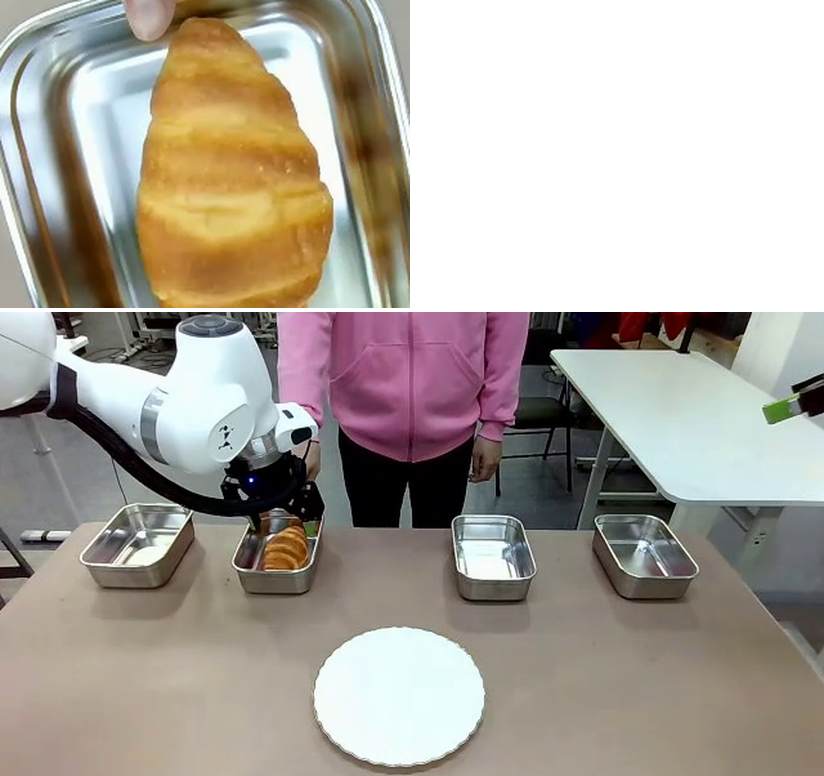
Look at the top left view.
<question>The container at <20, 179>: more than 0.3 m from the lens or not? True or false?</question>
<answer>false</answer>
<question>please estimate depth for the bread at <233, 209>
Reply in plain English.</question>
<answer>I'd say 0.170 m.</answer>
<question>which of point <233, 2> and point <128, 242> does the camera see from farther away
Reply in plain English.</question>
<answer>Point <128, 242> is deeper.</answer>
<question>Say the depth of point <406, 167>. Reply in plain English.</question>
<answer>0.158 m or so.</answer>
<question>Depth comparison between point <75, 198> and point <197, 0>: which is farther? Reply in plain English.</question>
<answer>It's point <75, 198>.</answer>
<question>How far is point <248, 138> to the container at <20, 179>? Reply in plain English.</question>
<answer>I get 0.077 m.</answer>
